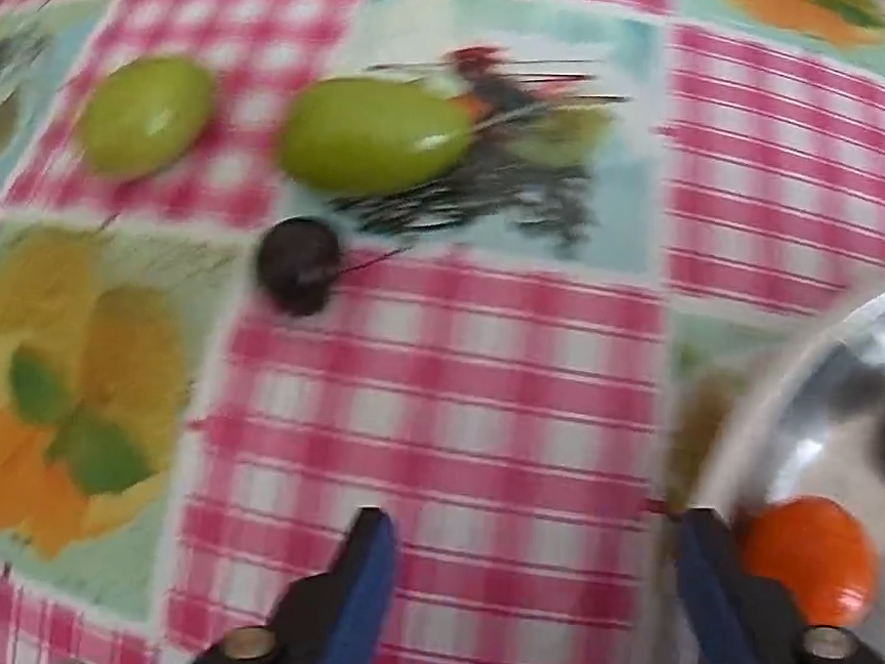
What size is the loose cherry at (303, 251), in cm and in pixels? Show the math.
True size ≈ 2.7 cm
Edges: (275, 308), (320, 219)
Size in the image = √((320 − 275)² + (308 − 219)²) = 100 px
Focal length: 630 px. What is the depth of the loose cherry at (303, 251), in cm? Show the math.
Depth = focal length × true size ÷ size in the image = 630 × 2.7 ÷ 100 = 17.0 cm
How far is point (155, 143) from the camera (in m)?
0.164
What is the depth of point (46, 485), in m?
0.145
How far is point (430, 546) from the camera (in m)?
0.153
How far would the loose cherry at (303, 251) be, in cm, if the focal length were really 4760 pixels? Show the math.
Depth = focal length × true size ÷ size in the image = 4760 × 2.7 ÷ 100 = 128.5 cm
